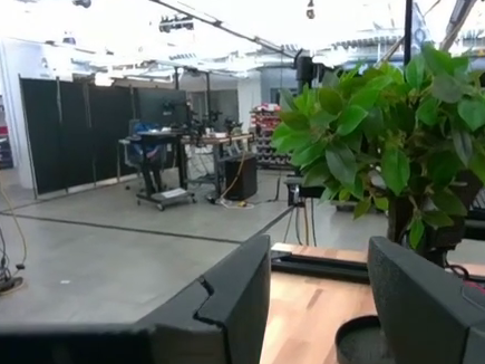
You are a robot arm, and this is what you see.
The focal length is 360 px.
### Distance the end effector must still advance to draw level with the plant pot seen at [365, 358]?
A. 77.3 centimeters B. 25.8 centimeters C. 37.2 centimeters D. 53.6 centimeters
B.

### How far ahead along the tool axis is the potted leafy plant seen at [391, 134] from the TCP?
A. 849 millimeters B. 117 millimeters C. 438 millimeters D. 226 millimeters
D.

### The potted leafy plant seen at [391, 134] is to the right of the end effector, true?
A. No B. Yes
B.

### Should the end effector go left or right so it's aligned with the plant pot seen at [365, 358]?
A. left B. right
B.

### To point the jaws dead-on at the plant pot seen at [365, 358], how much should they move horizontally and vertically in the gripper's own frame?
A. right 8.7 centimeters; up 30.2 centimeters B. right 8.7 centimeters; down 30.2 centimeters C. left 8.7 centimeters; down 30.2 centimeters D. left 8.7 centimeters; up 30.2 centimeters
B.

